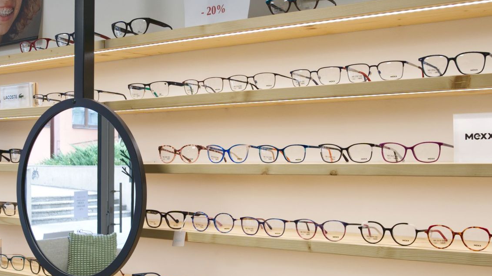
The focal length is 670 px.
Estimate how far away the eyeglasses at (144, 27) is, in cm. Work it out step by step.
Edge pixels: (113, 36), (171, 26)
Physical span ~ 26.0 cm
Apparent span = sqrt((171 - 113)**2 + (36 - 26)**2) = 59 px
Distance from the camera = focal length * physical span / apparent span = 670 * 26.0 / 59 = 295.3 cm
